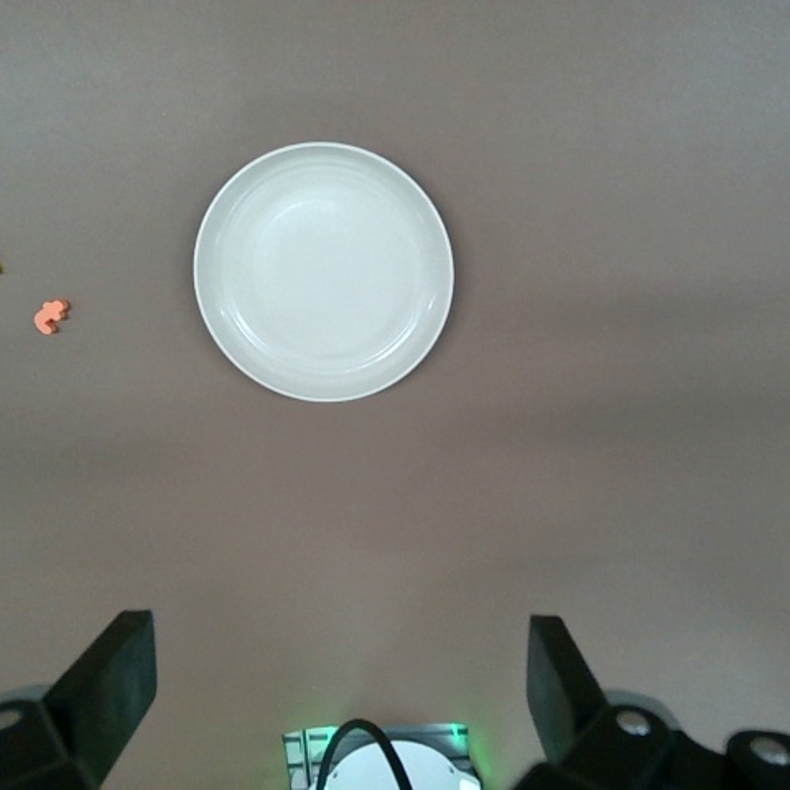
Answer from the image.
<question>The plate @ 325,267: how far in front of the fingers, along the direction the hand points?</question>
<answer>Along where the gripper points, the separation between its tips and the plate @ 325,267 is 35.6 centimetres.</answer>
<question>Gripper-to-plate @ 325,267 alignment offset, please.</question>
<answer>Lining up the fingers on the plate @ 325,267 means moving them 3.7 centimetres left and 12.2 centimetres up.</answer>
